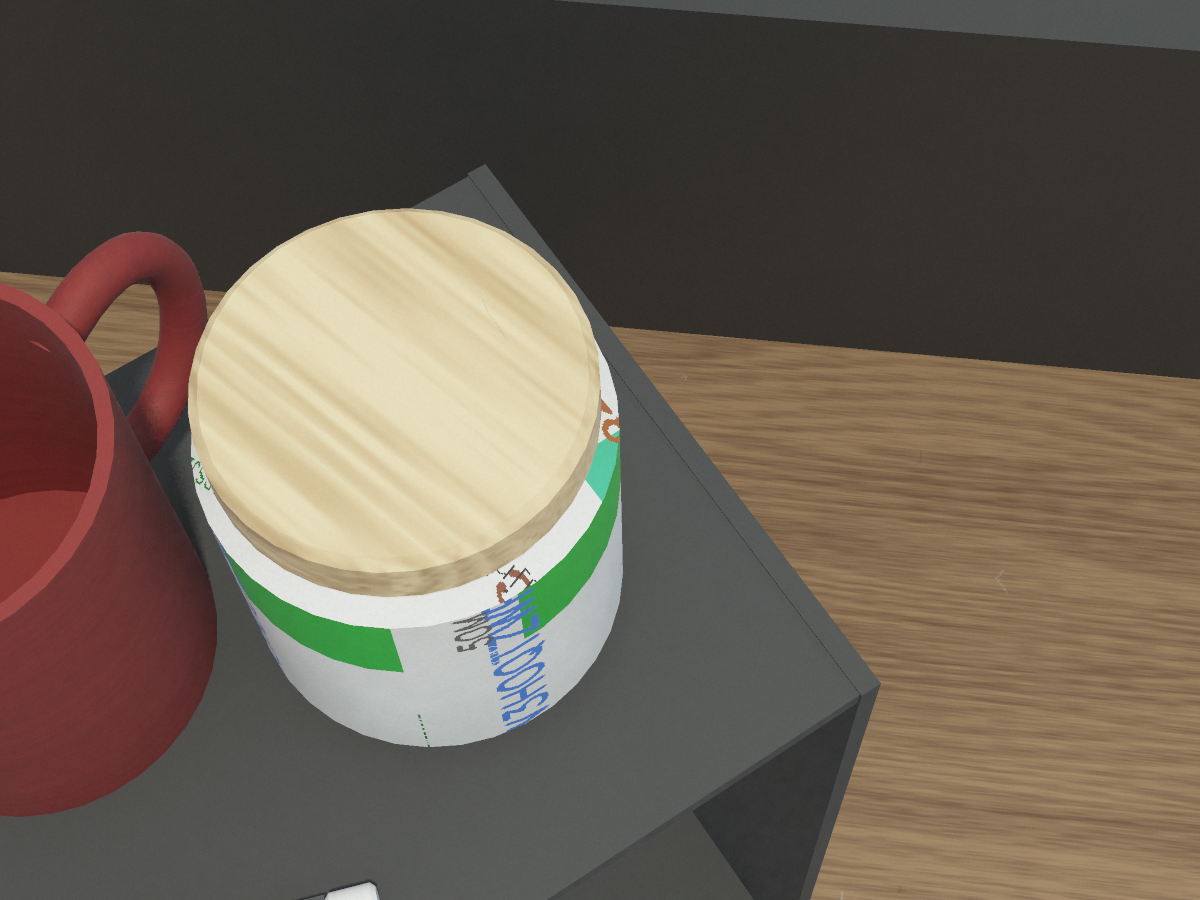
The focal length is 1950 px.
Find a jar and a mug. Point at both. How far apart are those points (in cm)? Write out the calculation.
Jar: at (413, 472), depth ~ 33.8 cm
Mug: at (126, 556), depth ~ 35.7 cm
Difference across the image ~ 5.7 cm
Depth difference = 35.7 - 33.8 = 1.9 cm
Distance = sqrt(difference across the image**2 + depth difference**2) = sqrt(5.7**2 + 1.9**2) = 6.0 cm
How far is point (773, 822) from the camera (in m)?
0.56
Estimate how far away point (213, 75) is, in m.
0.63
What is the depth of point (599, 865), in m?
0.40
